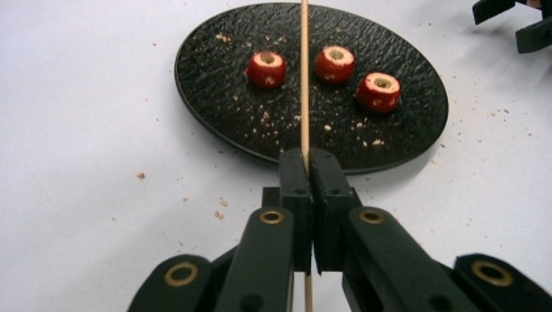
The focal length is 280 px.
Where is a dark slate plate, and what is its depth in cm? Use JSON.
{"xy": [246, 113], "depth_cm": 19.3}
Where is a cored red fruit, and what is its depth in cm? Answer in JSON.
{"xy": [264, 72], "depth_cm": 20.7}
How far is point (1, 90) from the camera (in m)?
0.202
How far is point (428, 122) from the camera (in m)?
0.197
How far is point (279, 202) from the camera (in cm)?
8.6
